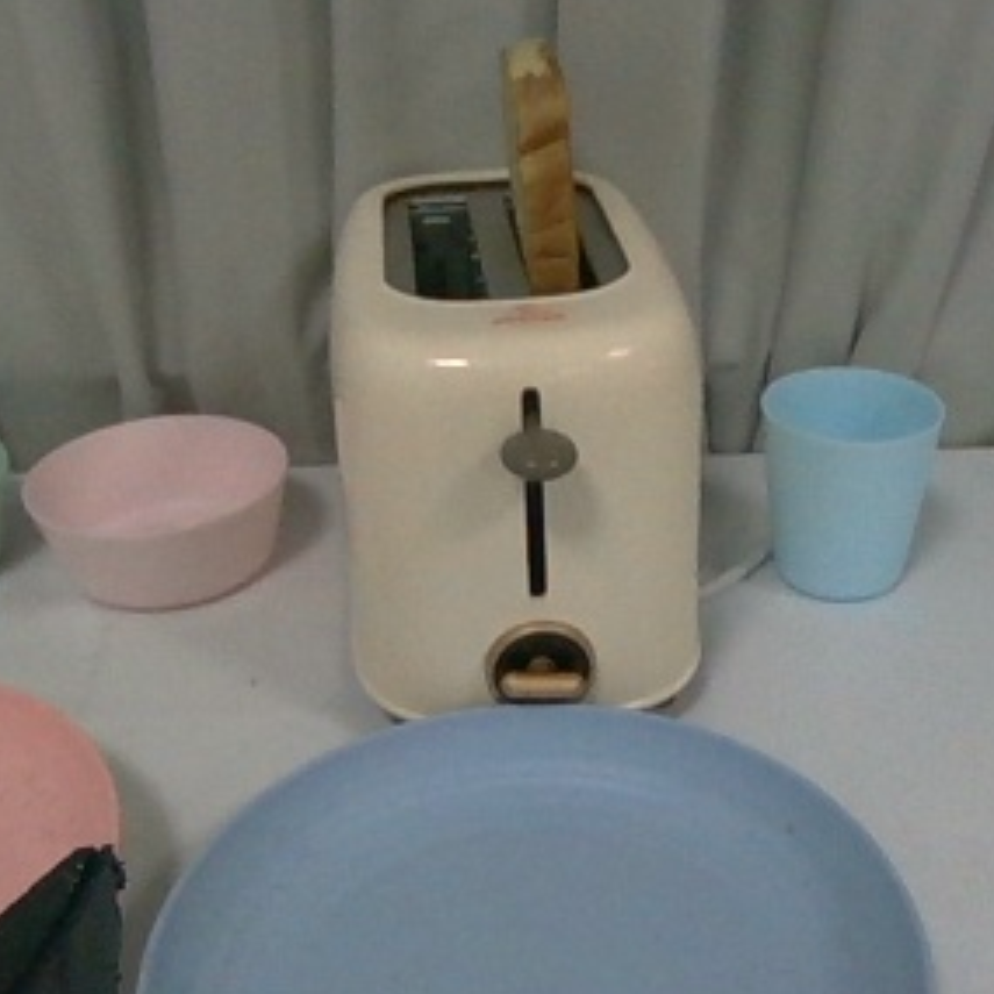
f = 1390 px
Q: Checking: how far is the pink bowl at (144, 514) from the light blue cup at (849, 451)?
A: 33.6 cm
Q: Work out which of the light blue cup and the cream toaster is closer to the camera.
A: The cream toaster
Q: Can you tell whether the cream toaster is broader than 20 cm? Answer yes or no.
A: No
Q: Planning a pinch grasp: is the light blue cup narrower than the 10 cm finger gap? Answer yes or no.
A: Yes
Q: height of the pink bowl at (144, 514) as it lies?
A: 4.4 cm
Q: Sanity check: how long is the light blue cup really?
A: 10.8 cm
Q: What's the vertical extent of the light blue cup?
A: 8.0 cm
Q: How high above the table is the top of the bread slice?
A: 23.2 cm
